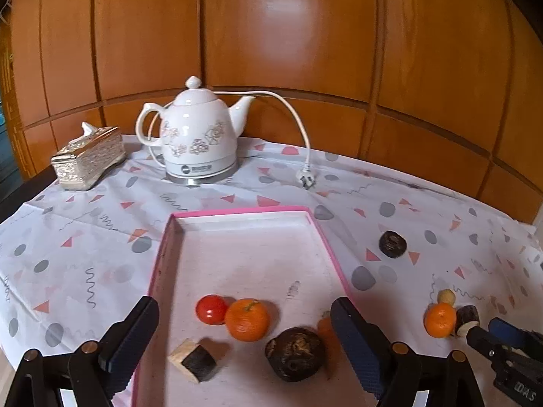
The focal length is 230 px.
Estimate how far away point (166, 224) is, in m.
0.278
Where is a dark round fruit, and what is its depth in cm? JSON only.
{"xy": [294, 353], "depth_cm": 15.9}
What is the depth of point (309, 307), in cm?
22.1
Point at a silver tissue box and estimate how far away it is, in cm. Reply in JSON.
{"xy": [89, 158], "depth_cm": 41.4}
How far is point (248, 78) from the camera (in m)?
0.433
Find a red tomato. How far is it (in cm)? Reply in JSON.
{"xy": [211, 308], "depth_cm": 19.8}
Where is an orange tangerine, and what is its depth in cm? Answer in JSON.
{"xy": [247, 320], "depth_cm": 17.7}
